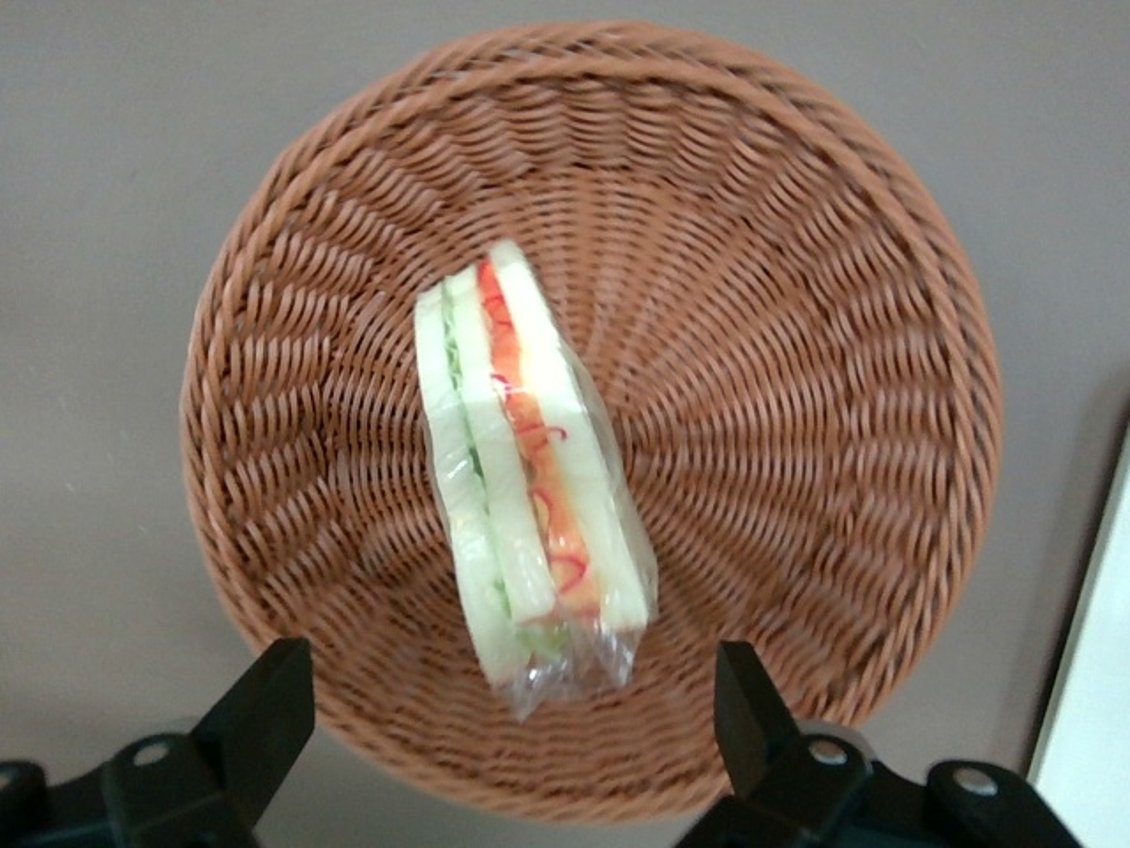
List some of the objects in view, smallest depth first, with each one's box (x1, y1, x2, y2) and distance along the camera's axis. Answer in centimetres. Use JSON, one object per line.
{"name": "wrapped sandwich", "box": [415, 242, 657, 717], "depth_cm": 18.3}
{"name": "brown wicker basket", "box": [182, 23, 999, 822], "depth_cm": 27.3}

